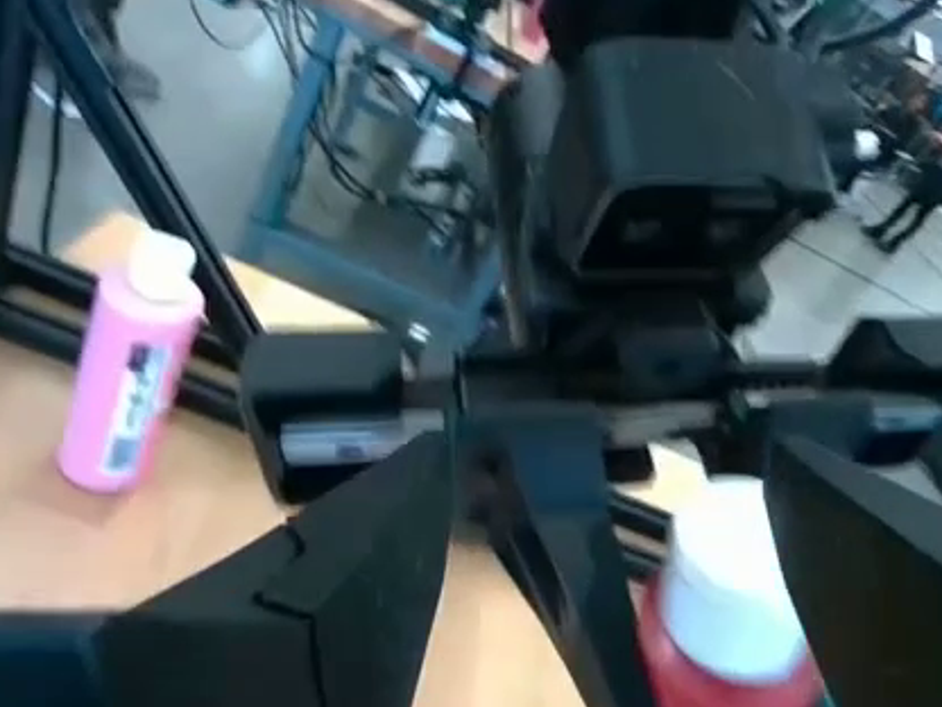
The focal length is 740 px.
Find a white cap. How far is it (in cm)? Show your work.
Location: (725, 606)
Opposite edges: (697, 496), (749, 684)
Span in pixels = sqrt((749 - 697)^2 + (684 - 496)^2) = 195 px
Physical span: about 3.0 cm
Distance = focal length * physical span / span in pixels = 740 * 3.0 / 195 = 11.4 cm
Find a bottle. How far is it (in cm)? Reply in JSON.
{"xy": [148, 307], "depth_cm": 36.7}
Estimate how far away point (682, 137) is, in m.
0.136
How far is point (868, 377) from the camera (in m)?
0.193
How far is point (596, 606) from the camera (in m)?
0.144
